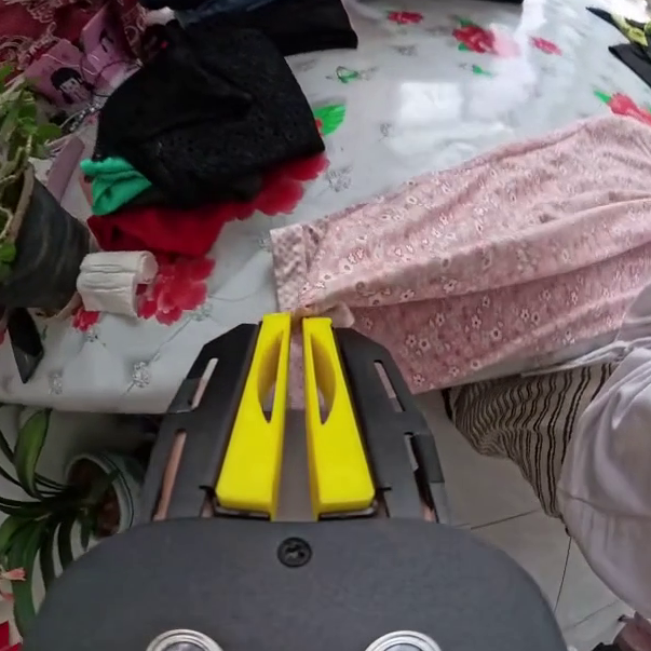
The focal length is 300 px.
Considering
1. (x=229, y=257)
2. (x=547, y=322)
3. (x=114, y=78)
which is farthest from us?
(x=114, y=78)

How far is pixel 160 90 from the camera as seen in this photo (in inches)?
10.65

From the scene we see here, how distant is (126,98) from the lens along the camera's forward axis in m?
0.306

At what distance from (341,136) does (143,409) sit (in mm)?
466

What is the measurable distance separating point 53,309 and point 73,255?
98mm

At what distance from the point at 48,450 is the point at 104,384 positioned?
595 millimetres

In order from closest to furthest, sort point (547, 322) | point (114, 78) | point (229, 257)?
point (547, 322)
point (229, 257)
point (114, 78)

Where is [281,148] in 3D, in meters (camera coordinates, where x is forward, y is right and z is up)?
(0.320, -0.050, 0.210)

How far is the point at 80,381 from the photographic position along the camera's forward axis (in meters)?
0.354

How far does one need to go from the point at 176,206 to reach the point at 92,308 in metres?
0.203

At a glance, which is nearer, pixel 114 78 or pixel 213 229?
pixel 213 229

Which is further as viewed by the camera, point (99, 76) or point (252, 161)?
point (99, 76)

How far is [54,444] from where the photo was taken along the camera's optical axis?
0.614 meters

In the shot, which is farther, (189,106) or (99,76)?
(99,76)

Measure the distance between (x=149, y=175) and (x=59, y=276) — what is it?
204 millimetres

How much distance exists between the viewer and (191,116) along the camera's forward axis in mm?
288

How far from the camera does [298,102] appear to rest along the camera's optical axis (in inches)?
13.34

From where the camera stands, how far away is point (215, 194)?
13.48 inches

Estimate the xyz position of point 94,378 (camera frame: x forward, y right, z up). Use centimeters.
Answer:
(35.0, -32.7, -7.8)

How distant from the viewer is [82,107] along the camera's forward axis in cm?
50.0

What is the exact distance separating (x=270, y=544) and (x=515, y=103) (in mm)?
592

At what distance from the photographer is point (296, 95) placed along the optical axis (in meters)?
0.339

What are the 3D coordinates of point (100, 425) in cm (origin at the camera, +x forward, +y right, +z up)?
(75.3, -69.1, -32.0)
